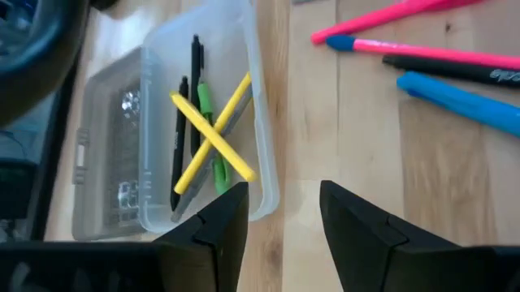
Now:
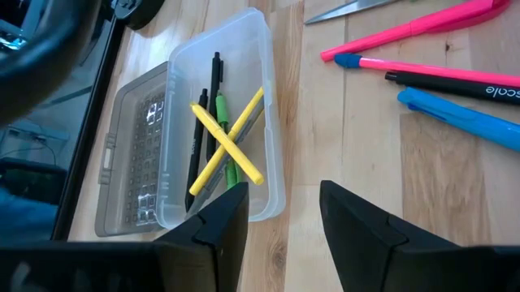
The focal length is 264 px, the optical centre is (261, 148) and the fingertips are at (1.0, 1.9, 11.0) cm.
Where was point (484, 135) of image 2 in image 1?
[489, 121]
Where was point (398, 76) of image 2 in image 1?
[396, 60]
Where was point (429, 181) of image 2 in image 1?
[431, 172]
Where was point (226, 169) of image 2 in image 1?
[213, 164]
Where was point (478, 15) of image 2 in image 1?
out of view
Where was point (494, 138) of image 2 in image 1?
[500, 125]
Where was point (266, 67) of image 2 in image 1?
[252, 52]
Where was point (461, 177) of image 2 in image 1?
[464, 167]
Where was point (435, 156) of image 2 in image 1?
[438, 146]
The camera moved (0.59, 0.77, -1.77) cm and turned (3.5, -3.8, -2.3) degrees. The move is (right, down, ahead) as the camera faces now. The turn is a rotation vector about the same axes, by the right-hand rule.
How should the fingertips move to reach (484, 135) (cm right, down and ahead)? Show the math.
Match in image 1: (489, 121)
Lens distortion: small
Corrected for the turn = (489, 121) rotated by (-3.5, 3.8, 2.3) degrees = (521, 146)
Shift in x = 521 - 484 = 37 px
Pixels from centre = 521 - 261 = 260 px
Depth = (focal length * move right - pixels from centre * move ahead) / shift = (264 * 0.59 - 260 * (-1.77)) / 37 = (155.76 - (-460.2)) / 37 = 615.96 / 37 = 16.6 cm
Right of the camera ≈ 14.2 cm
Down from the camera ≈ -0.9 cm
From the fingertips = (right, down, depth) - fingertips = (14.2, -0.9, 16.6) - (1.0, 1.9, 11.0) = (13.2, -2.8, 5.6) cm
Between the fingers? no
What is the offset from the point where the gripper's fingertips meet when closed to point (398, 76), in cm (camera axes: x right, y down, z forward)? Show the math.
Match in image 1: (396, 60)
Lens distortion: small
Corrected for the turn = (396, 60) rotated by (-3.5, 3.8, 2.3) degrees = (419, 81)
Shift in x = 419 - 398 = 21 px
Pixels from centre = 419 - 261 = 158 px
Depth = (focal length * move right - pixels from centre * move ahead) / shift = (264 * 0.59 - 158 * (-1.77)) / 21 = (155.76 - (-279.66)) / 21 = 435.42 / 21 = 20.7 cm
Right of the camera ≈ 10.8 cm
Down from the camera ≈ -5.8 cm
From the fingertips = (right, down, depth) - fingertips = (10.8, -5.8, 20.7) - (1.0, 1.9, 11.0) = (9.8, -7.7, 9.7) cm
Between the fingers? no
